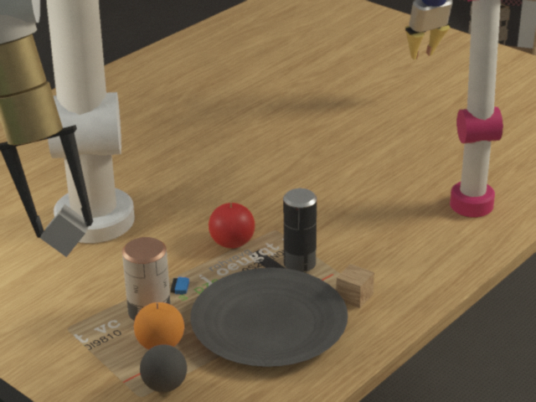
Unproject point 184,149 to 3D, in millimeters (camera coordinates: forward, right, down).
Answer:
(2235, -158, -98)

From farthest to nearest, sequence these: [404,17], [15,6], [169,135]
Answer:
[404,17], [169,135], [15,6]

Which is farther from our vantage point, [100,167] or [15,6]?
[100,167]

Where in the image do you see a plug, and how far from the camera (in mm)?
(179, 286), 1859 mm

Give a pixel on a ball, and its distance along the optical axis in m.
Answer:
[163, 368], 1.626 m

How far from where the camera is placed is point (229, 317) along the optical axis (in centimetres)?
180.0

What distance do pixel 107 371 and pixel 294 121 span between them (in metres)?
0.791

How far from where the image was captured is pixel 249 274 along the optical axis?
1870 mm

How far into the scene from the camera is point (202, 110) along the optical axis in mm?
2362

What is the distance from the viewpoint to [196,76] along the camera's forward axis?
8.168ft

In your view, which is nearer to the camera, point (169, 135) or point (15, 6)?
point (15, 6)

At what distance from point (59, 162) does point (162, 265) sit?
536mm

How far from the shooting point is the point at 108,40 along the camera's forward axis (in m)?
4.688

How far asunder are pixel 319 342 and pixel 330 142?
609mm

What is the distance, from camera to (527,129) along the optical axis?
7.496 feet

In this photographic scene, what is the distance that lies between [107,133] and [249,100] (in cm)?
56.9

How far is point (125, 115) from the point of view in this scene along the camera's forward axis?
235.2cm

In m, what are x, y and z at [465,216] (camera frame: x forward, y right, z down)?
(2.032, 0.340, 0.027)

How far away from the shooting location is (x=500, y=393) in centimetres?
294.0
